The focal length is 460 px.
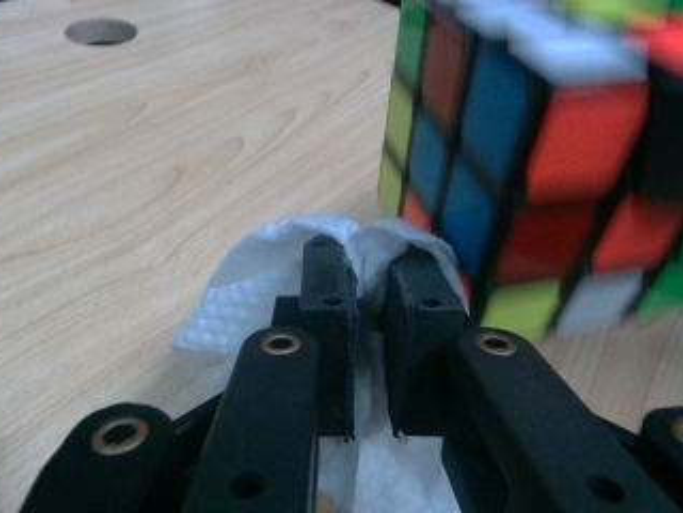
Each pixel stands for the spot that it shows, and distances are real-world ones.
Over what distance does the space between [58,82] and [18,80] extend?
0.90 inches

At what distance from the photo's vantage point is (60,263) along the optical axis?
185 mm

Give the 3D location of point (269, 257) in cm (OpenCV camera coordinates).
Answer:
(-1.8, 0.0, 11.5)

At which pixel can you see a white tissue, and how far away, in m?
(240, 293), 0.126 m

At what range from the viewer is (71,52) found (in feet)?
0.987

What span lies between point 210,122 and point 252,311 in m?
0.179

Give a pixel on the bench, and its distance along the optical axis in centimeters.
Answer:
[80,193], 21.4 centimeters

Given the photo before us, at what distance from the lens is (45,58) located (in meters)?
0.291

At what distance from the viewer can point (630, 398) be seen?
0.187 meters

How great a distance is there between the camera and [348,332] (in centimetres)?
7.8

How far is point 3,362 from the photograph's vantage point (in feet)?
0.503

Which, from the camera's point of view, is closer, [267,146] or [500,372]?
[500,372]

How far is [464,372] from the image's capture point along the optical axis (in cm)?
6.9

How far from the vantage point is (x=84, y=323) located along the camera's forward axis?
0.553 ft

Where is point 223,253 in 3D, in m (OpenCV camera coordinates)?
(-0.053, -0.001, 0.203)

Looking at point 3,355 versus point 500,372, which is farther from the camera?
point 3,355

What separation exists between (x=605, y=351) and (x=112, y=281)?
0.208m

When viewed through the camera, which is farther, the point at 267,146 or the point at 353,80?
the point at 353,80

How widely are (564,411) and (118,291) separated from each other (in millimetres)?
169
